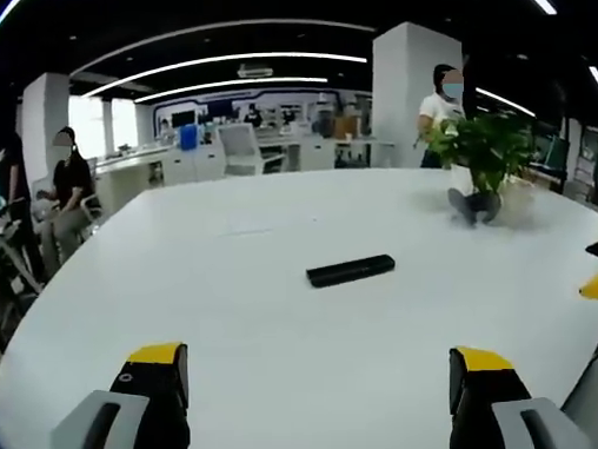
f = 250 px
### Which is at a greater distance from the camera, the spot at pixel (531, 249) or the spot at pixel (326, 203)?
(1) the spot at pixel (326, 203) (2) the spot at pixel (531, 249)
1

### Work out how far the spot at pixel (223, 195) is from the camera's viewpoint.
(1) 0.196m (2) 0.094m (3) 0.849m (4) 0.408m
3

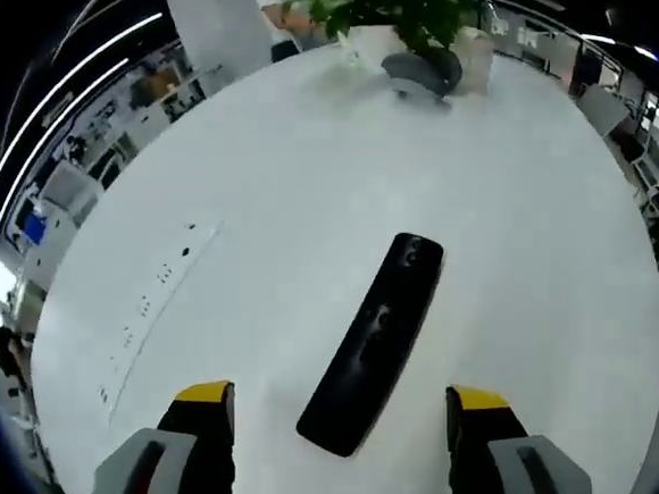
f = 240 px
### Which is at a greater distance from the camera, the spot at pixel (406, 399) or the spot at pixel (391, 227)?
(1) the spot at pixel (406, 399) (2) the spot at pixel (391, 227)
2

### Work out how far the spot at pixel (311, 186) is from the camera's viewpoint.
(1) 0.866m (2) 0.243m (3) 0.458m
2

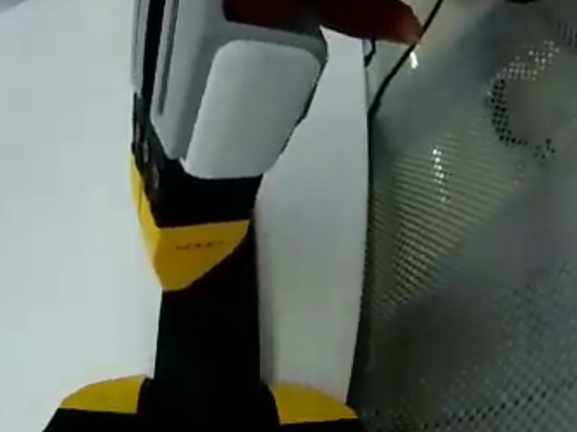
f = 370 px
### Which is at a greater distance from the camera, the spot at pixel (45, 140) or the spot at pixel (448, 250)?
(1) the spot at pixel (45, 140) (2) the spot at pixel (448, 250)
1

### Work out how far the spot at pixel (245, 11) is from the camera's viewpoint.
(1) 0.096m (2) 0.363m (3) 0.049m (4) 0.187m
3

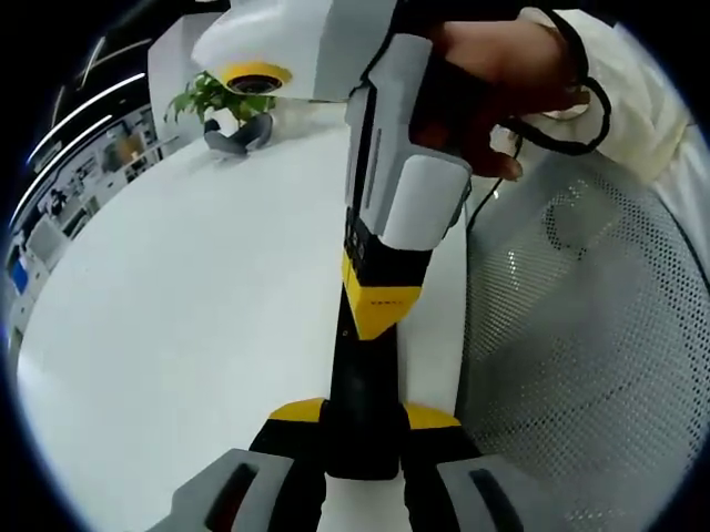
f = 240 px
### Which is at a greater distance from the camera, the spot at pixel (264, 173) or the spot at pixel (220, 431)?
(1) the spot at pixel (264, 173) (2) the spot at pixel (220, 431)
1

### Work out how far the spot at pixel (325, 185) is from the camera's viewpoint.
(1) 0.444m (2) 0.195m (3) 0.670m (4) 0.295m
4

